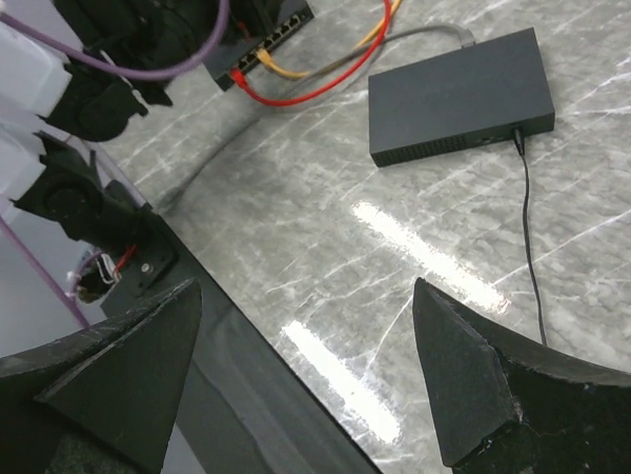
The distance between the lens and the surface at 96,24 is 0.36 m.
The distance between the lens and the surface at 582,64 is 0.36 m.
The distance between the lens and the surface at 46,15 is 0.60 m.
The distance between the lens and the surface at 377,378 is 0.34 m.
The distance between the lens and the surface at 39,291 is 0.58 m.
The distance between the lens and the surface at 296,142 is 0.48 m.
